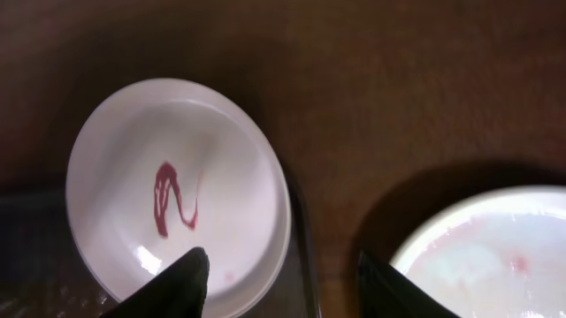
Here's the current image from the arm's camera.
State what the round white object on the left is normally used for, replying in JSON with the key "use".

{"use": "holding or serving food"}

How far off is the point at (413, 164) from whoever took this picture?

8.0 in

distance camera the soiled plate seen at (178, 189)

9.1 in

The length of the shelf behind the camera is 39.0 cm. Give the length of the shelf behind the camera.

The shelf behind the camera is 39.0 cm long.

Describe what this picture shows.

Two white dishes with reddish marks on them sit on a dark brown surface, with the dark tips of a gripper at the bottom edge.

